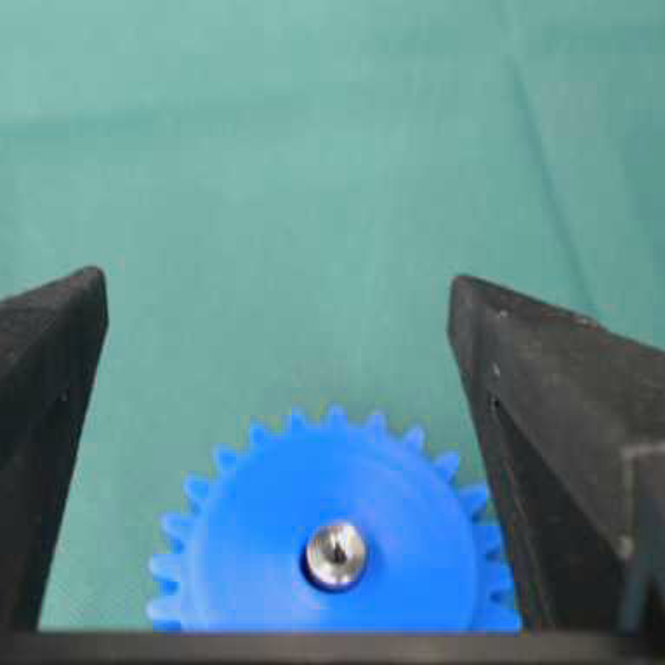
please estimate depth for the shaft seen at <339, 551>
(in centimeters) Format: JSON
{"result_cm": 22.6}
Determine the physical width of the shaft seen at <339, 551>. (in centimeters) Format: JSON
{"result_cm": 1.3}
